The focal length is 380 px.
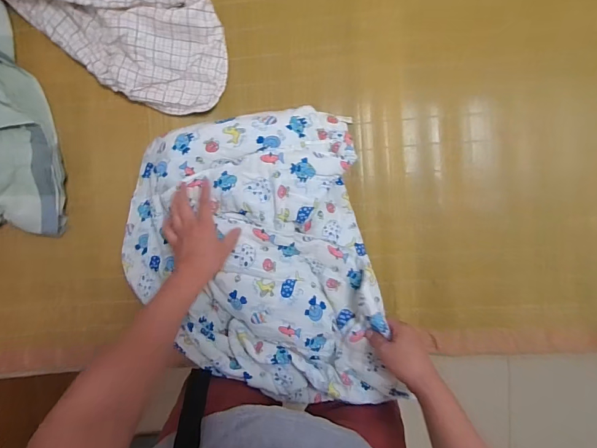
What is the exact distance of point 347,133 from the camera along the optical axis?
0.668 metres

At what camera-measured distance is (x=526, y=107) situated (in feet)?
2.294

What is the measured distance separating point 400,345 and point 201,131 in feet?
1.484

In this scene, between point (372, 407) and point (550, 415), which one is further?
point (550, 415)

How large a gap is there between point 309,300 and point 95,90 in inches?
21.93

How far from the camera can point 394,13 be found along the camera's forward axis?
0.689 m

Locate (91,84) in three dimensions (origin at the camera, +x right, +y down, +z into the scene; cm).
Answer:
(-39.4, -26.6, 68.3)

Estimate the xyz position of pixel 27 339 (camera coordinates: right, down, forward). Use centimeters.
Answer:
(-53.6, 22.8, 72.1)

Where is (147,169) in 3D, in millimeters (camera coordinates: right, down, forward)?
(-280, -102, 680)

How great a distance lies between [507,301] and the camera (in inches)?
28.53

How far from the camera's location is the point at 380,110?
27.65 inches

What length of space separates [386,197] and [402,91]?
0.196 metres

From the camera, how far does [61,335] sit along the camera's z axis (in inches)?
28.82

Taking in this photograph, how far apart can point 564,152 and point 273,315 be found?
23.44 inches

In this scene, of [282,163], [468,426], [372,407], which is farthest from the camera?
[372,407]

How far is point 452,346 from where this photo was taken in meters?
0.730

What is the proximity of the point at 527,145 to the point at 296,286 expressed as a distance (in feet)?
1.596

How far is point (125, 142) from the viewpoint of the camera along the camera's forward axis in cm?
70.6

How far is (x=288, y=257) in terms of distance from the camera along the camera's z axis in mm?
651

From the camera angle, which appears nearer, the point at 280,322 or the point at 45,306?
the point at 280,322

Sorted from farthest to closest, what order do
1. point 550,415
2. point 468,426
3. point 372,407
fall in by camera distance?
point 550,415 > point 372,407 > point 468,426

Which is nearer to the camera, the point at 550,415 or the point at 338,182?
the point at 338,182

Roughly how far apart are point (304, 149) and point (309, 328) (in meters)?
0.300
